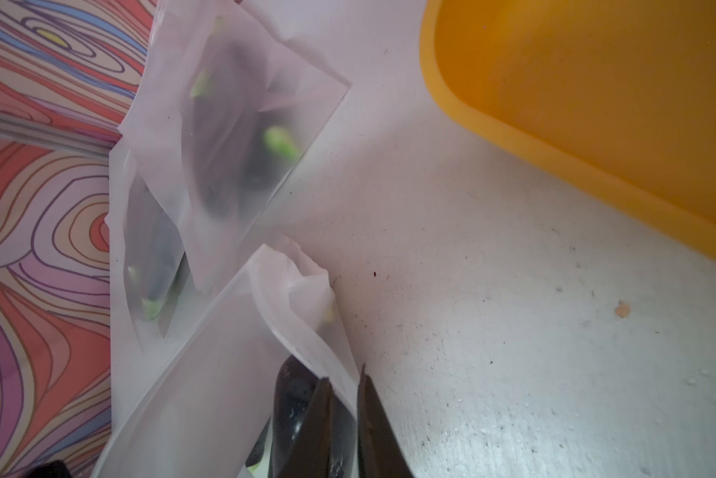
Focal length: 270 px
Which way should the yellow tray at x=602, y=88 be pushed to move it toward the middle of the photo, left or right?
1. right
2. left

2

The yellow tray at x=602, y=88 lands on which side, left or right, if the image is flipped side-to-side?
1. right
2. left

2

